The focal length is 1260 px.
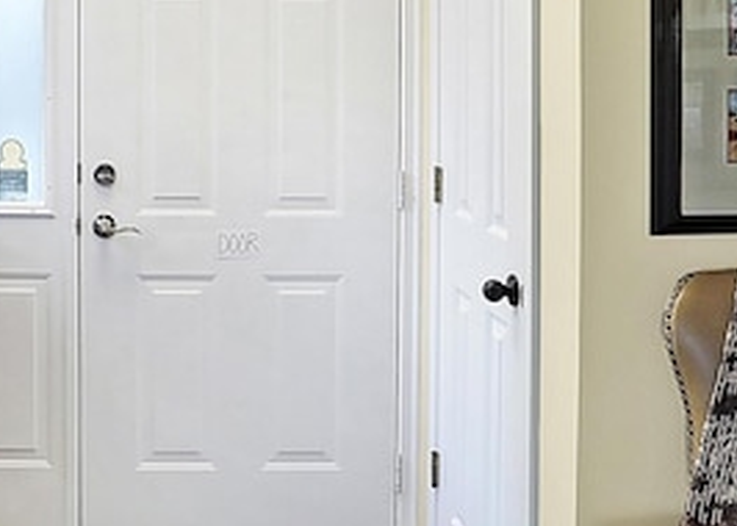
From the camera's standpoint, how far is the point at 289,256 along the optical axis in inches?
138

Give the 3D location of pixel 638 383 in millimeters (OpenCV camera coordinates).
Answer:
(489, 217, 2454)

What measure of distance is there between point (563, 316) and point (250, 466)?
4.50 ft

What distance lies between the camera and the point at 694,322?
7.75 feet

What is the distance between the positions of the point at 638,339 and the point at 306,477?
142 centimetres

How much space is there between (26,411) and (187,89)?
1.00 m

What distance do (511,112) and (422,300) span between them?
3.07 feet

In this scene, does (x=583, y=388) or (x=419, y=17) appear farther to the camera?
(x=419, y=17)

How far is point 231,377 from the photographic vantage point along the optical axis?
3.52m

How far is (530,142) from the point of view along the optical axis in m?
2.60

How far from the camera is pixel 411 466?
363cm

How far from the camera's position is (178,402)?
11.5 feet

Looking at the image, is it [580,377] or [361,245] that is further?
[361,245]

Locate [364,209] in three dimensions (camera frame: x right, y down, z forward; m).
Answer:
(-0.01, -0.15, 3.53)

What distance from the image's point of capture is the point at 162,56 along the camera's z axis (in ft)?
11.1

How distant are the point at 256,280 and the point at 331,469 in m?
0.57

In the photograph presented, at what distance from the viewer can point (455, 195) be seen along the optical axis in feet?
10.4

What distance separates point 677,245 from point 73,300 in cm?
170

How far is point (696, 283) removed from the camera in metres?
2.39

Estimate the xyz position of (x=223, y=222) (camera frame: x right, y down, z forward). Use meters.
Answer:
(-0.40, -0.11, 3.46)
